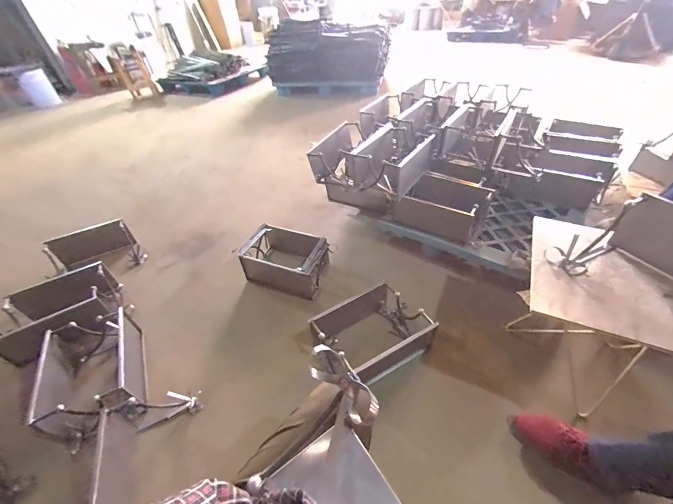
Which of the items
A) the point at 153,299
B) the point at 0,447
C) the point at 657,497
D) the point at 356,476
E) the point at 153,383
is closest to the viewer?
the point at 356,476

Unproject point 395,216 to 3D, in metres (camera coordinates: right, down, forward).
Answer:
(0.286, -0.170, 1.408)

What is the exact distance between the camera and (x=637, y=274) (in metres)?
0.708

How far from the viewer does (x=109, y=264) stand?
5.216 ft

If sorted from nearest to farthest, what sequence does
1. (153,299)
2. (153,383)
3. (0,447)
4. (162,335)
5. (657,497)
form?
(657,497) → (0,447) → (153,383) → (162,335) → (153,299)

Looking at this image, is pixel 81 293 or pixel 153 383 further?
pixel 81 293

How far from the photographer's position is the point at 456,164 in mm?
1385

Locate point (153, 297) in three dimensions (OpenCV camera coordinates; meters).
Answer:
(-0.838, 0.207, 1.335)

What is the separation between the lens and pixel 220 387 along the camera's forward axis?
95.3 cm

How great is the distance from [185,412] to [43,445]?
0.363 meters

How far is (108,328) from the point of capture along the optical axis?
1.098 m

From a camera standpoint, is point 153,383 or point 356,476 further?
point 153,383

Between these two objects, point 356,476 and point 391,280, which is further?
point 391,280

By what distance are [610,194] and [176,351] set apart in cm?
204.8

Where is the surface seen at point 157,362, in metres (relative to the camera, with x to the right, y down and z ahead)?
(-0.703, 0.432, 1.144)

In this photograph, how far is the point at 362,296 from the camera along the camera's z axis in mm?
1016

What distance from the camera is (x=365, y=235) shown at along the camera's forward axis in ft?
4.864

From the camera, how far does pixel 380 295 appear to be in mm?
1087

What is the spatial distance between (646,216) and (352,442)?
881 millimetres

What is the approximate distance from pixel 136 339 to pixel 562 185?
1.861 metres

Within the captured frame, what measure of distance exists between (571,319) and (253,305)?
40.57 inches

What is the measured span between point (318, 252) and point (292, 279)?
169 millimetres

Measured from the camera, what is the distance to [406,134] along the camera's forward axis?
145.8 cm
